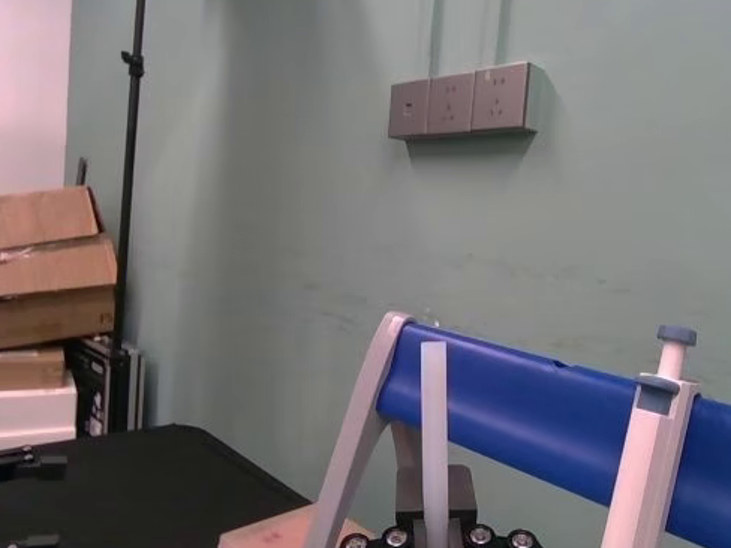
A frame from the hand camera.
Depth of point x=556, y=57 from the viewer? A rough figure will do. around 77 centimeters
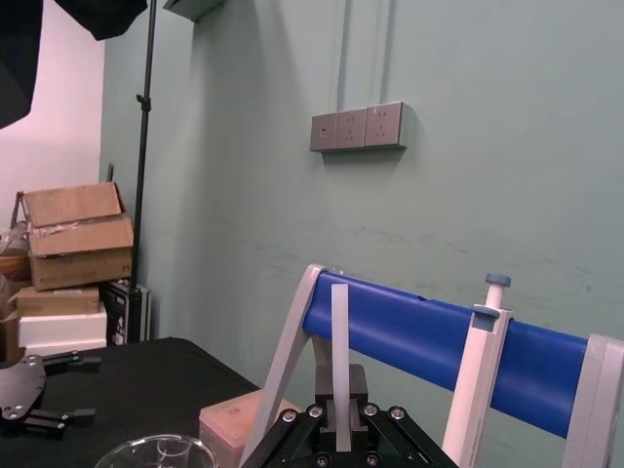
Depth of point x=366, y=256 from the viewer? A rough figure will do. around 88 centimeters
